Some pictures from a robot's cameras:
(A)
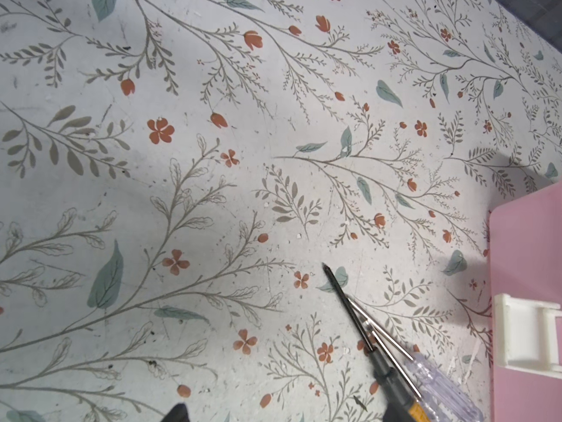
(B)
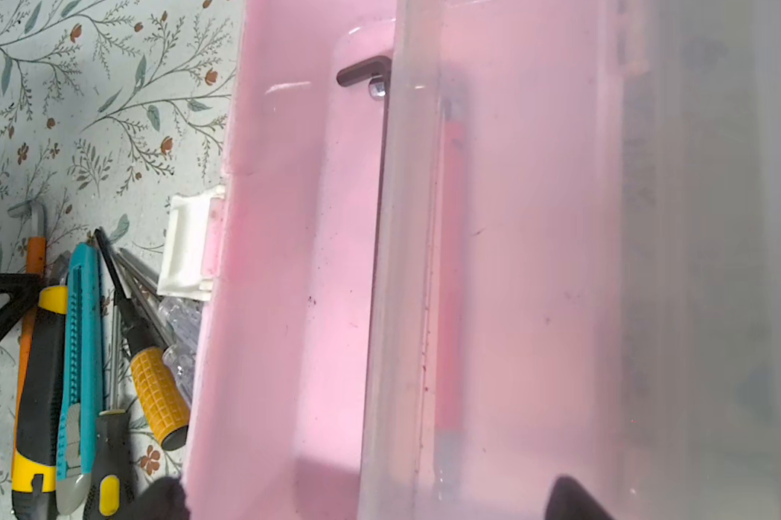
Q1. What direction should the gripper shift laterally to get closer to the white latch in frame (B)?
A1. left

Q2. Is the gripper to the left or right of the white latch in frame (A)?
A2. left

